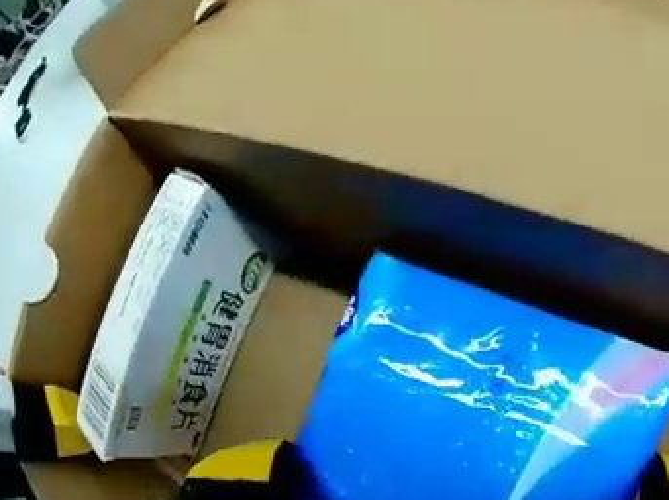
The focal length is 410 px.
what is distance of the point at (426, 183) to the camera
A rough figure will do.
about 0.09m
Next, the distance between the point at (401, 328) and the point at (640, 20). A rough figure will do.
about 0.14m
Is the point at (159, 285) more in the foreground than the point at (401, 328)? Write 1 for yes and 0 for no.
0
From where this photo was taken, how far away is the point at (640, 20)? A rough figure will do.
about 0.10m
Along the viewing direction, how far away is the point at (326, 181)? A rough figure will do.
about 0.11m
